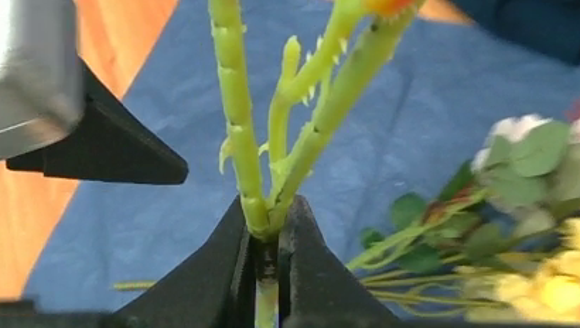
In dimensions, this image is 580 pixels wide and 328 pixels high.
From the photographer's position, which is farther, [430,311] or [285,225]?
[430,311]

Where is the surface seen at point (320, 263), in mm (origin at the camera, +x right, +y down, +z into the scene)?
(5, 16, 100)

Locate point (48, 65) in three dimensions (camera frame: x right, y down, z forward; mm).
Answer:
(-49, -20, 123)

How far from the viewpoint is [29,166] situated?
26.0 centimetres

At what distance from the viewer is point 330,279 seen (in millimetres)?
92

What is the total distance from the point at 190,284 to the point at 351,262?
1.264 ft

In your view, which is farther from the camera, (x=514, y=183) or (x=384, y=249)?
(x=384, y=249)

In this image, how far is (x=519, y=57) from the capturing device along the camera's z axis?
0.53m

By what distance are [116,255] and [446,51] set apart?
348 millimetres

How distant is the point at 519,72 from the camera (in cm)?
52.8

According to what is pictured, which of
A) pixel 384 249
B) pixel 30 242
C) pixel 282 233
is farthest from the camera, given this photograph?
pixel 30 242

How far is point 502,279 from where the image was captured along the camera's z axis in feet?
1.40

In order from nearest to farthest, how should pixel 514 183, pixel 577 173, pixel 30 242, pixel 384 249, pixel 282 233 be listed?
pixel 282 233 → pixel 577 173 → pixel 514 183 → pixel 384 249 → pixel 30 242

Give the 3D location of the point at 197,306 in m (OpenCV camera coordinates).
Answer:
(-0.012, 0.019, 0.082)

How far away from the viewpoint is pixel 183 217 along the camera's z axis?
1.780 feet

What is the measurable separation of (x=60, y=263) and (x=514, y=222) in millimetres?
389

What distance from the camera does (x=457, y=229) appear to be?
0.46m

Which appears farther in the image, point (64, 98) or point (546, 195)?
point (546, 195)

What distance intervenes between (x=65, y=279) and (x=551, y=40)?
472 mm

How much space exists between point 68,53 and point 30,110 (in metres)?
0.02

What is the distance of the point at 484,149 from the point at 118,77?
1.205ft

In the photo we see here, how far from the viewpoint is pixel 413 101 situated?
54.0cm

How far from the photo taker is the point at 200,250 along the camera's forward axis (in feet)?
0.35
